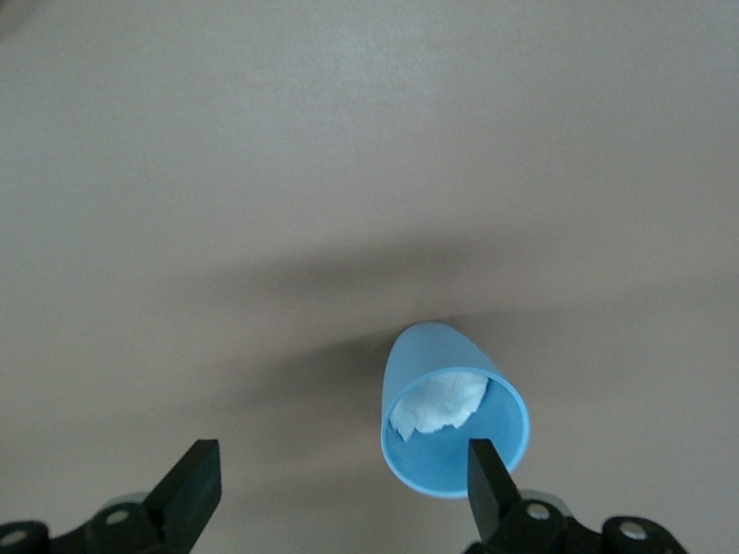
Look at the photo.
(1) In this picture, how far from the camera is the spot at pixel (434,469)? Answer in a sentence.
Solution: The spot at pixel (434,469) appears at a camera distance of 0.263 m.
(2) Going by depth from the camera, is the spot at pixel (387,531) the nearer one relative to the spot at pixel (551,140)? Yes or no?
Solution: No
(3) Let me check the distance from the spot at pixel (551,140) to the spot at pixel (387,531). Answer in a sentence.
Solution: The distance separating the spot at pixel (551,140) and the spot at pixel (387,531) is roughly 0.334 m.
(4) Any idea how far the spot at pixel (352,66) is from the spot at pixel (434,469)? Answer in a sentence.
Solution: The spot at pixel (434,469) lies at a distance from the spot at pixel (352,66) of about 0.252 m.
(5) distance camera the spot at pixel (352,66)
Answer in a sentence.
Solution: From where the picture was taken, the spot at pixel (352,66) is about 0.281 m away.
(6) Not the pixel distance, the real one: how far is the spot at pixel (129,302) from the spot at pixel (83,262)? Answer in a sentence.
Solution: The segment joining the spot at pixel (129,302) and the spot at pixel (83,262) has a length of 0.041 m.
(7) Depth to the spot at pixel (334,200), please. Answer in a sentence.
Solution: The spot at pixel (334,200) lies at roughly 0.303 m from the camera.
